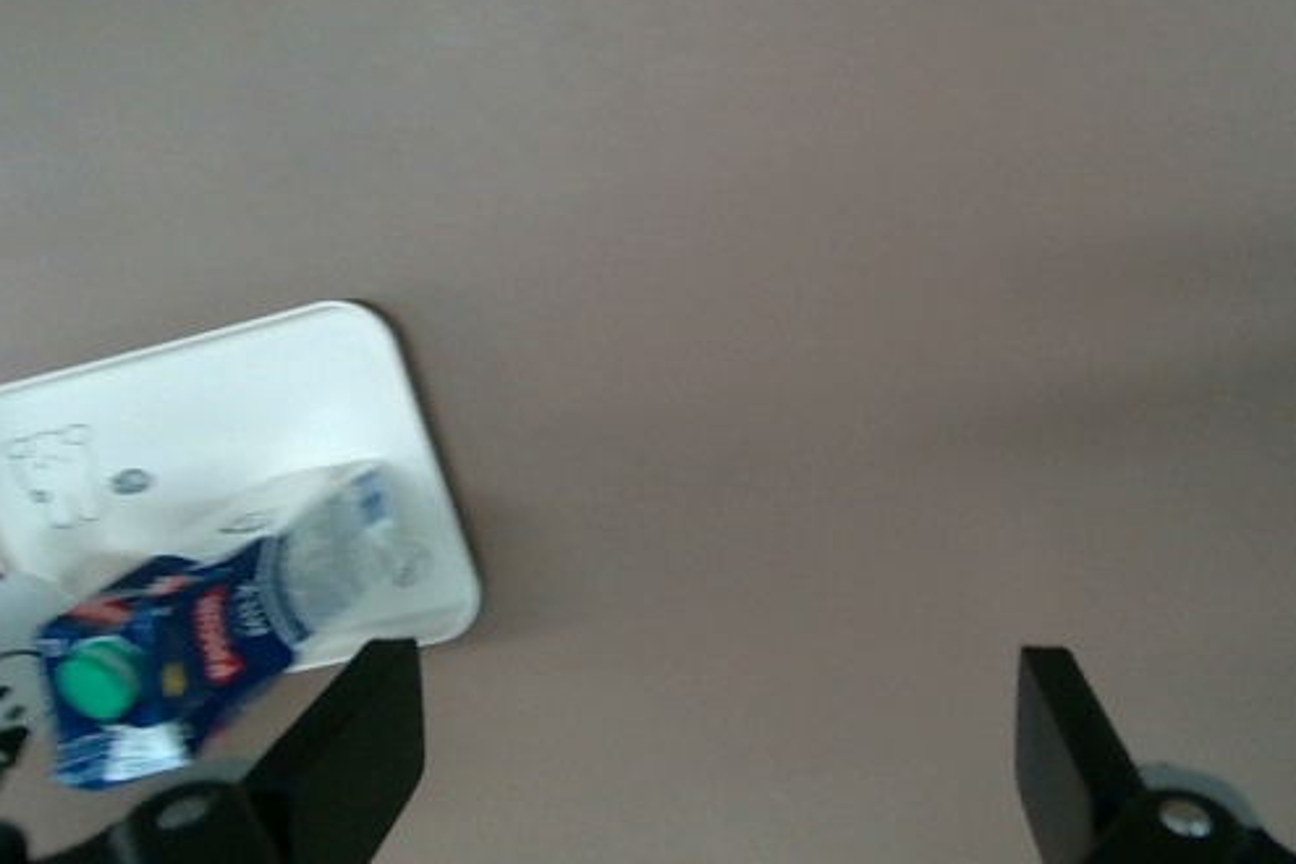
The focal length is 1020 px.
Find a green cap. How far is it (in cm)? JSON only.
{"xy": [100, 684], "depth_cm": 42.6}
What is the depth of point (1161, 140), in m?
0.537
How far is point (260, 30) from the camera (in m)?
0.564
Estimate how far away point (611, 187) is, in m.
0.566
